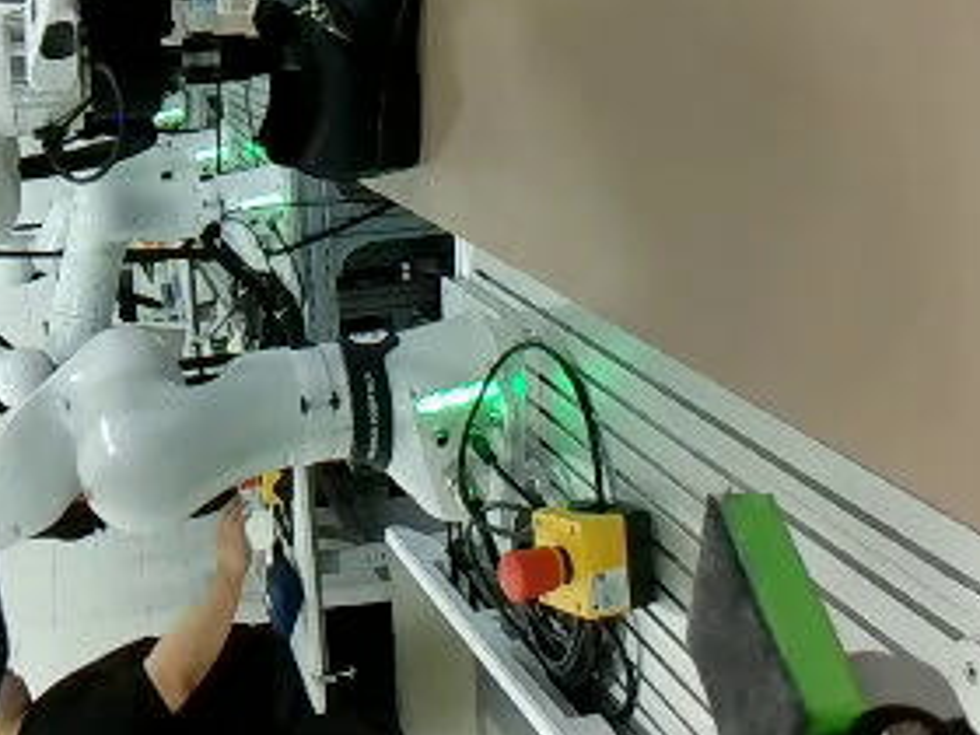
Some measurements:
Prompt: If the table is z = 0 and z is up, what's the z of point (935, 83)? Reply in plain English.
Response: Measured up from the table, point (935, 83) is at 0 millimeters.

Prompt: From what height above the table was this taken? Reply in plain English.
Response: The lens's height over the table is 242 millimeters.

